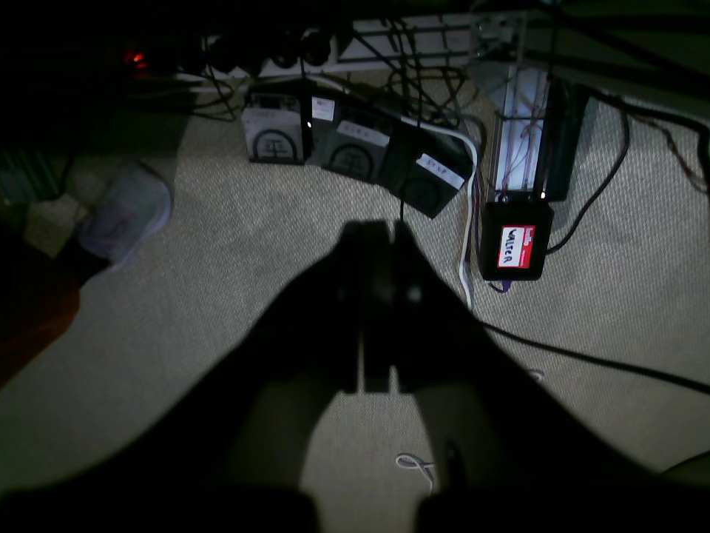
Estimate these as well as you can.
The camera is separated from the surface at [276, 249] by 29.9 in.
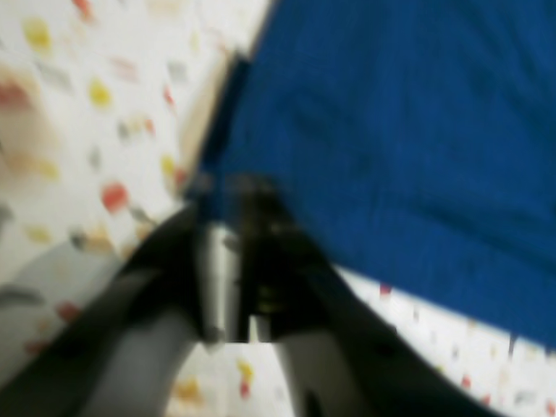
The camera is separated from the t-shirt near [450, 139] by 10.5 in.
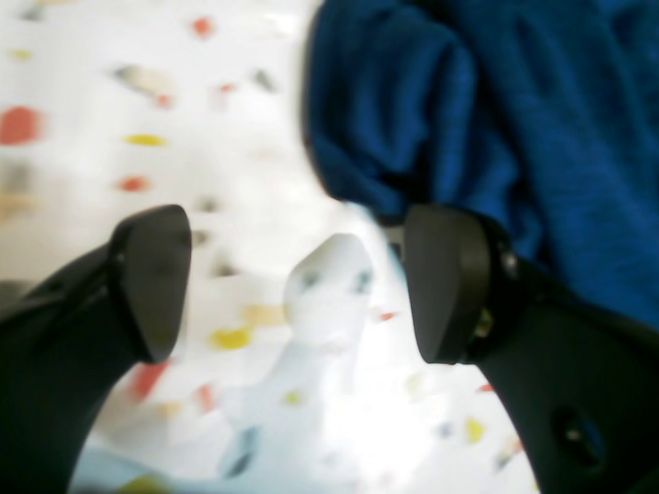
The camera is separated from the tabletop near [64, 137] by 4.0 in.
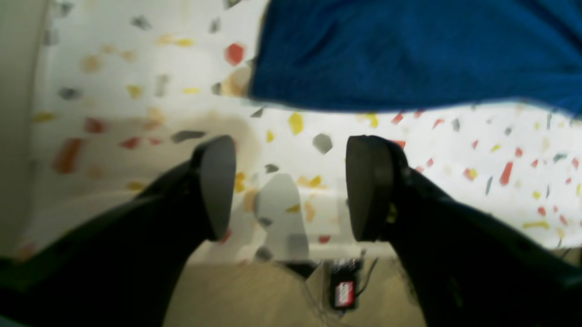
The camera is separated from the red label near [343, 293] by 38.7 in.
